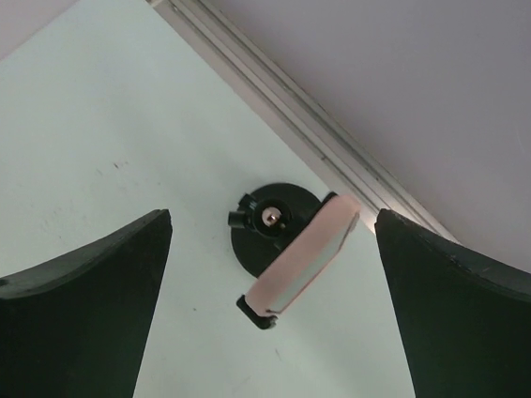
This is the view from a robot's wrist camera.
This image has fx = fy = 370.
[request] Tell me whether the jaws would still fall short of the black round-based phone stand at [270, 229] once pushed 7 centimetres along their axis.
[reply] Yes.
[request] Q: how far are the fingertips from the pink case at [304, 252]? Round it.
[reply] 4 centimetres.
